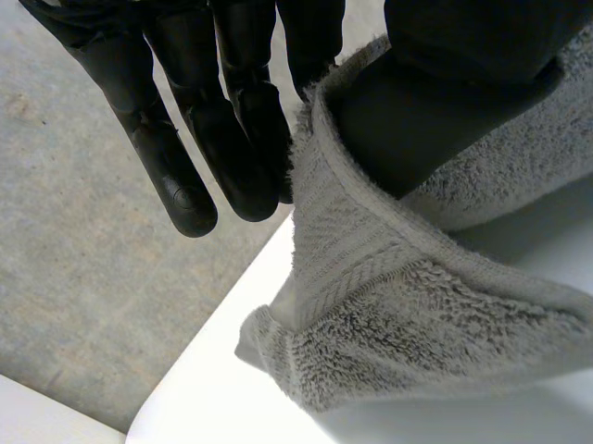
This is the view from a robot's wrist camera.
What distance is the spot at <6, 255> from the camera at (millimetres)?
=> Close to 516 mm.
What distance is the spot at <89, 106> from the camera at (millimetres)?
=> Close to 535 mm.
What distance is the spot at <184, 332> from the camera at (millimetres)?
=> Close to 610 mm.
